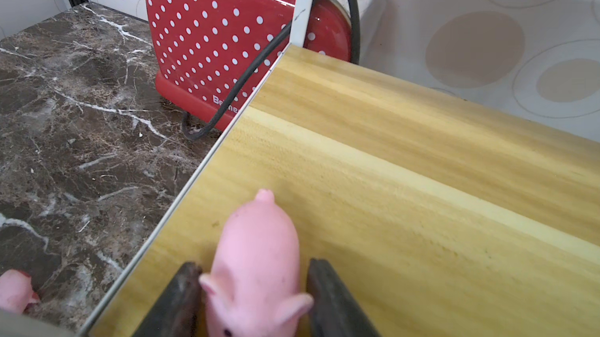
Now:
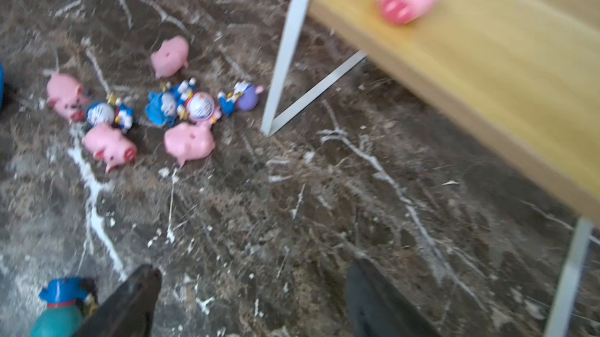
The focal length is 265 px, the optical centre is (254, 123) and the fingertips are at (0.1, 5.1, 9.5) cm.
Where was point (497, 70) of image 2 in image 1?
out of view
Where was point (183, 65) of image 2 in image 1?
[28, 304]
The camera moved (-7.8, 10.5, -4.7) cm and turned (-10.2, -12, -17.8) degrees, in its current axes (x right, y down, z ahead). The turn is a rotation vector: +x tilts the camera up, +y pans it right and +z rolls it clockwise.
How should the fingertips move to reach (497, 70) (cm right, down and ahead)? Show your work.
Same point in image 1: out of view, so can't triangulate
Estimated depth ≈ 13.3 cm
Right of the camera ≈ 12.2 cm
Down from the camera ≈ -2.5 cm
Offset = (right, down, depth) − fingertips = (12.2, -2.5, 13.3) − (0.1, 5.1, 9.5) = (12.1, -7.6, 3.8) cm
Is that point where the fingertips would close? no
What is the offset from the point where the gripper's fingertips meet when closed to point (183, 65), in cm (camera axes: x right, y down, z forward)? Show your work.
Same point in image 1: (28, 304)
Lens distortion: small, but non-square pixels can throw off triangulation
Estimated depth ≈ 32.0 cm
Right of the camera ≈ -8.6 cm
Down from the camera ≈ -6.5 cm
Offset = (right, down, depth) − fingertips = (-8.6, -6.5, 32.0) − (0.1, 5.1, 9.5) = (-8.7, -11.6, 22.5) cm
Is that point where the fingertips would close? no
